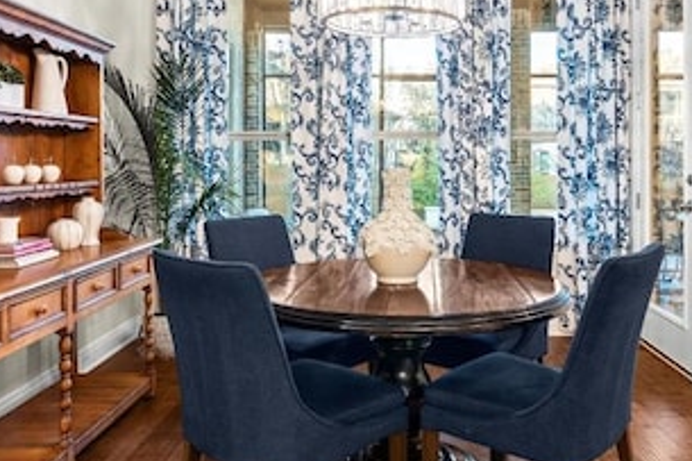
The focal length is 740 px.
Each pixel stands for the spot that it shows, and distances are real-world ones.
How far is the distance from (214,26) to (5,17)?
2.17 m

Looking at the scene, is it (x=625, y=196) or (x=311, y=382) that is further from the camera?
(x=625, y=196)

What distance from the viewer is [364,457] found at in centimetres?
284

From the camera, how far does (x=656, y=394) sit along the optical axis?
3791 mm

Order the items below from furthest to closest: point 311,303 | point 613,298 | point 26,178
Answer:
1. point 26,178
2. point 311,303
3. point 613,298

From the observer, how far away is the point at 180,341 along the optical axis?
2.16 m

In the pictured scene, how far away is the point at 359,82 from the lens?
4906mm

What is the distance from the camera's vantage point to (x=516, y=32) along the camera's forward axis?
16.4ft

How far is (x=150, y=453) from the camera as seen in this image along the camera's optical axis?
3.19 m

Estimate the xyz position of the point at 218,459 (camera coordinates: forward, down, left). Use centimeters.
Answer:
(213, 62, 34)

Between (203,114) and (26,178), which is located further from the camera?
(203,114)

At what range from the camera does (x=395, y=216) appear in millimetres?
2623

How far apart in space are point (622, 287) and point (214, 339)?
3.58 ft

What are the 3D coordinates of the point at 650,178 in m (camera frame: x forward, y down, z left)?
(4.67, -0.34, -1.96)

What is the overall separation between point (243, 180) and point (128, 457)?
2.42 m

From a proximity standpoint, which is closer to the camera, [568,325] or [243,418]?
[243,418]

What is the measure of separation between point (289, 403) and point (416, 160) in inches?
130

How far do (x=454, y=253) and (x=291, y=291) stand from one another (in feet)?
8.42

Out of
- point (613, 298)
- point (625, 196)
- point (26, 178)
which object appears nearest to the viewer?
point (613, 298)

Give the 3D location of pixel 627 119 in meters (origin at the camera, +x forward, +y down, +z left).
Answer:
(4.82, -0.75, -1.88)

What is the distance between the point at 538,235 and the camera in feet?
11.0

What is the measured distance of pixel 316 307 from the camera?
89.9 inches

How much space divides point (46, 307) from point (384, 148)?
2.85 meters
